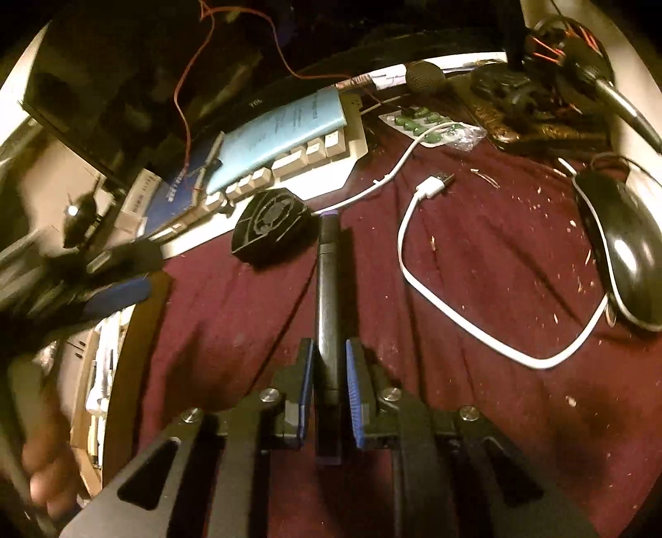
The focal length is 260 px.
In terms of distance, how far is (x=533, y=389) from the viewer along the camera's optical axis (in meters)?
0.07

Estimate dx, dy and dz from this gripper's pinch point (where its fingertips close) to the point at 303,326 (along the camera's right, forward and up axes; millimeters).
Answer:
(-17, 17, 8)

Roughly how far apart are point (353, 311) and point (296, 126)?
0.20 metres

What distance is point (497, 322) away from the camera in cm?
9.8

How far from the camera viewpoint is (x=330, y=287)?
13.8cm

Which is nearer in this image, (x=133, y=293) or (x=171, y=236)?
(x=133, y=293)

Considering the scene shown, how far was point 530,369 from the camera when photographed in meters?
0.08

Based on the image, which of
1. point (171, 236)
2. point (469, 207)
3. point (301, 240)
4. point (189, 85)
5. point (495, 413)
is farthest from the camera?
point (171, 236)

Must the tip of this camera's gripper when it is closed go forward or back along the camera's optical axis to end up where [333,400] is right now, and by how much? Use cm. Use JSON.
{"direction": "back", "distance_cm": 2.5}

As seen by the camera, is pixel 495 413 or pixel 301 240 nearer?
pixel 495 413

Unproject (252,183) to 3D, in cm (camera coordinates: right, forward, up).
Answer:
(-7.9, 23.8, 9.6)

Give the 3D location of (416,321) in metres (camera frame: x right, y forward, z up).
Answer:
(0.042, 0.117, -0.021)

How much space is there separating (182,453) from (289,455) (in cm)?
7.9

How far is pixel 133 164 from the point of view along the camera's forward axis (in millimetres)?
327

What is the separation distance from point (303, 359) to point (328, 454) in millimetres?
46

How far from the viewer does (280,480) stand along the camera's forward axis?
0.334ft

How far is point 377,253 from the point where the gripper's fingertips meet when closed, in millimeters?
61

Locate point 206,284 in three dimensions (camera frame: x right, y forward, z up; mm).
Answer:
(-115, 218, -6)

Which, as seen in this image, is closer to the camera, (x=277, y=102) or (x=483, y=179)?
(x=483, y=179)

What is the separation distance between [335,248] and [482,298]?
8.8 centimetres

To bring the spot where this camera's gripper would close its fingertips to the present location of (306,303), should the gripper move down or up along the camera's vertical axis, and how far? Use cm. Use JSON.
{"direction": "up", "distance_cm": 2.1}

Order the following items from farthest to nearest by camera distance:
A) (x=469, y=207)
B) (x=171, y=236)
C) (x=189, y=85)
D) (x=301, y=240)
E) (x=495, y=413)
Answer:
(x=171, y=236) → (x=189, y=85) → (x=301, y=240) → (x=469, y=207) → (x=495, y=413)

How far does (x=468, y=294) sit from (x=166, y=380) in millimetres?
241

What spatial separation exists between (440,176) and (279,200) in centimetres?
11.5

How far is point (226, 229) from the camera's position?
247 mm

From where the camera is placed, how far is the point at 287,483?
0.10 metres

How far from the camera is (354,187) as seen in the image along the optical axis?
18.9cm
